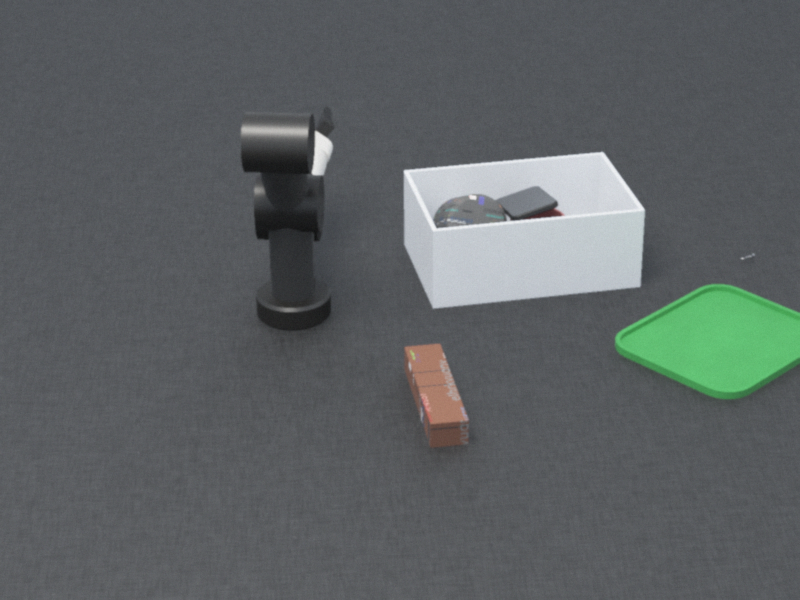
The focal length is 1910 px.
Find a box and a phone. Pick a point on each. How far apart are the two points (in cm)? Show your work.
Box: at (436, 396), depth ≈ 237.9 cm
Phone: at (527, 203), depth ≈ 269.3 cm
Offset in the image plane ≈ 29.0 cm
Depth offset = 269.3 - 237.9 = 31.4 cm
Distance = √(offset in the image plane² + depth offset²) = √(29.0² + 31.4²) = 42.7 cm
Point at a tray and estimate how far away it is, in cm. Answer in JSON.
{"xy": [716, 341], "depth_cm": 255.8}
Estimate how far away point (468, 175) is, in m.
2.785
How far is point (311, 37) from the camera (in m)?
3.581
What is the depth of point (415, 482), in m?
2.275
